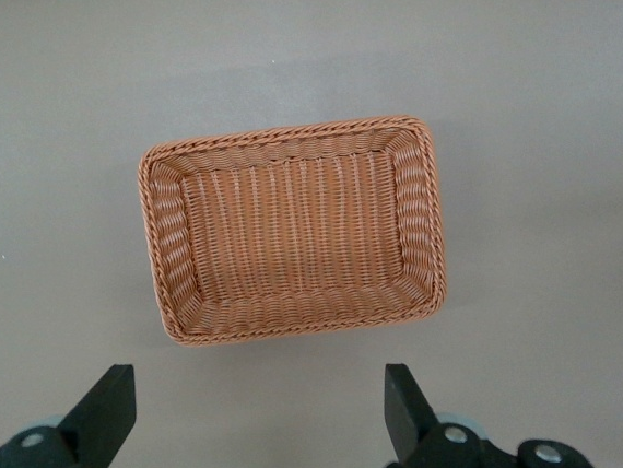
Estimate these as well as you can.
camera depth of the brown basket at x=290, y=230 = 55 cm
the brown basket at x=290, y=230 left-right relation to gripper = right
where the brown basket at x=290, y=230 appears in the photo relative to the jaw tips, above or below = above
